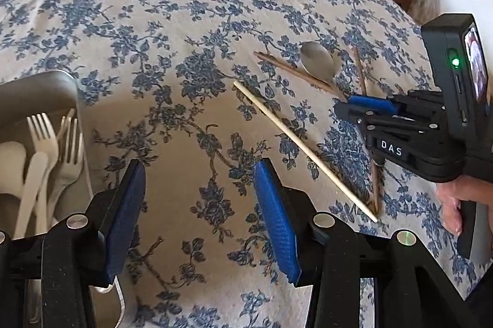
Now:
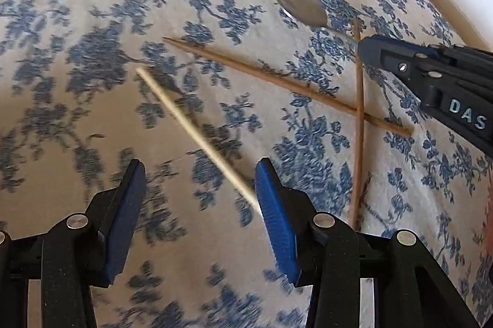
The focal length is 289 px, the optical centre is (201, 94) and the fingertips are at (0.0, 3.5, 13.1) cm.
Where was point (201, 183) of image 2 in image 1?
[286, 154]
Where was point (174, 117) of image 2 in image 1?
[263, 113]
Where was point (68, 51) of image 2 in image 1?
[176, 68]
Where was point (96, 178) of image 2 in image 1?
[217, 152]
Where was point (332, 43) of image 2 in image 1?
[356, 68]
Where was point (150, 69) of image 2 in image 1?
[242, 83]
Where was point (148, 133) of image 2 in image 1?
[248, 123]
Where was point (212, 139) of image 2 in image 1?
[289, 127]
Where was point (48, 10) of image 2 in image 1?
[148, 36]
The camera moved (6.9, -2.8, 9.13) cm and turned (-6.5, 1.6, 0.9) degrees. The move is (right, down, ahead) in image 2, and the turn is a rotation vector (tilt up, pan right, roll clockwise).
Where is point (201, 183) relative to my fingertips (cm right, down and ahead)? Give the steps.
In image 1: (286, 154)
Lens distortion: small
Without the rotation = (286, 154) rotated by (6.5, -1.6, -0.9) degrees = (277, 119)
Parallax in x = 277 - 201 = 76 px
Pixels from centre = 277 - 201 = 76 px
Depth = (focal length × move right - pixels from centre × move ahead) / parallax = (289 × 6.9 - 76 × 9.13) / 76 = (1994.1 - 693.88) / 76 = 1300.22 / 76 = 17.1 cm
Right of the camera ≈ 0.0 cm
Down from the camera ≈ 5.5 cm
From the fingertips = (right, down, depth) - fingertips = (0.0, 5.5, 17.1) - (0.0, 3.5, 13.1) = (0.0, 2.0, 4.0) cm
Between the fingers? no
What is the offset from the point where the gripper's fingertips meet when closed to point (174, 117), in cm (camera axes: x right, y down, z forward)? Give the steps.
In image 1: (263, 113)
Lens distortion: small
Without the rotation = (263, 113) rotated by (6.5, -1.6, -0.9) degrees = (255, 79)
Parallax in x = 255 - 174 = 81 px
Pixels from centre = 255 - 201 = 54 px
Depth = (focal length × move right - pixels from centre × move ahead) / parallax = (289 × 6.9 - 54 × 9.13) / 81 = (1994.1 - 493.02) / 81 = 1501.08 / 81 = 18.5 cm
Right of the camera = (x - centre x) × depth / focal length = (174 - 201) × 18.5 / 289 = -1.7 cm
Down from the camera = (y - centre y) × depth / focal length = (117 - 94) × 18.5 / 289 = 1.5 cm
From the fingertips = (right, down, depth) - fingertips = (-1.7, 1.5, 18.5) - (0.0, 3.5, 13.1) = (-1.7, -2.0, 5.4) cm
Between the fingers? no
